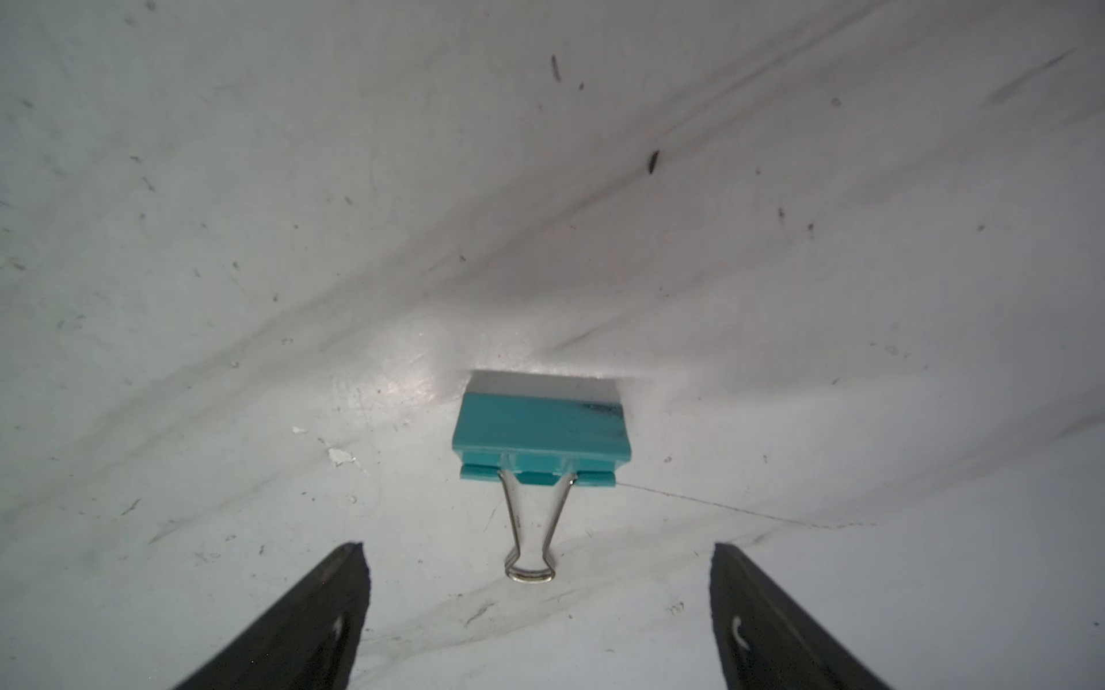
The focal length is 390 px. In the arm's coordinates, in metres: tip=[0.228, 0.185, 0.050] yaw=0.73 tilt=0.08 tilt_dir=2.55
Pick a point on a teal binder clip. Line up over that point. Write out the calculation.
Teal binder clip: at (543, 441)
Going straight down, the gripper lands at: (544, 472)
Offset right in the image ~ 0.000 m
Offset up in the image ~ 0.016 m
Image right, in the arm's axes = (cos(yaw), sin(yaw)) = (cos(0.73), sin(0.73)) = (0.745, 0.667)
Image up, in the arm's axes = (-sin(yaw), cos(yaw)) = (-0.667, 0.745)
Move = offset right * image right + offset up * image up = 0.000 * (0.745, 0.667) + 0.016 * (-0.667, 0.745) = (-0.011, 0.012) m
Goal = tip + move = (0.228, 0.185) + (-0.011, 0.012) = (0.217, 0.197) m
Length of the move = sqrt((-0.011)**2 + 0.012**2) = 0.016 m
Already lined up (within 0.02 m)? 0.016 < 0.02, so yes
